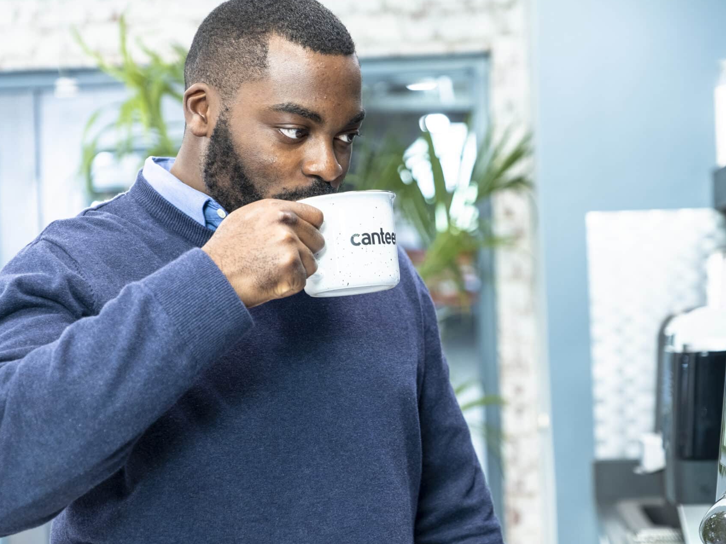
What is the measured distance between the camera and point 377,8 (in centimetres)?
274

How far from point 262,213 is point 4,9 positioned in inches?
103

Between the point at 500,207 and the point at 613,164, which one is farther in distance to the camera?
the point at 500,207

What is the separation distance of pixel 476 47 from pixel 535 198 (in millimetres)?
608

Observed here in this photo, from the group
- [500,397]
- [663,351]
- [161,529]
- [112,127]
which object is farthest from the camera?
[500,397]

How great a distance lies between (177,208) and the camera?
0.86 metres

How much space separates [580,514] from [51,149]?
2.22 m

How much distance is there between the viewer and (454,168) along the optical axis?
2.40 m

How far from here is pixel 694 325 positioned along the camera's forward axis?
1256 millimetres

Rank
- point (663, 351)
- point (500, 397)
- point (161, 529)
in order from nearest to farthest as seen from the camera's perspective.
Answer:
point (161, 529) → point (663, 351) → point (500, 397)

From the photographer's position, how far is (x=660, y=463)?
1460 mm

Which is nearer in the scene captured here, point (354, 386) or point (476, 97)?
point (354, 386)

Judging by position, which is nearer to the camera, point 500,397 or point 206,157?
point 206,157

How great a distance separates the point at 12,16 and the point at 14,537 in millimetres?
1837

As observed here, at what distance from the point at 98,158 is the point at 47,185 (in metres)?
0.24

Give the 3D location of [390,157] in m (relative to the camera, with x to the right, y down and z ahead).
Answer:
(0.08, -0.35, 2.37)

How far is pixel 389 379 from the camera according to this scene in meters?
0.87

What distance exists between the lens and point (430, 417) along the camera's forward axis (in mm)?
961

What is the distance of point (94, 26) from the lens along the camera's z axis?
279 centimetres

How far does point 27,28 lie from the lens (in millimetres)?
2816

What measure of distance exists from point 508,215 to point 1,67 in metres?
1.88

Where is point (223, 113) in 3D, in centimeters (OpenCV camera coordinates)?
(-15, -17, 83)

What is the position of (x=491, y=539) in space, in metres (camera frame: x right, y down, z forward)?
(0.16, 0.32, 0.94)
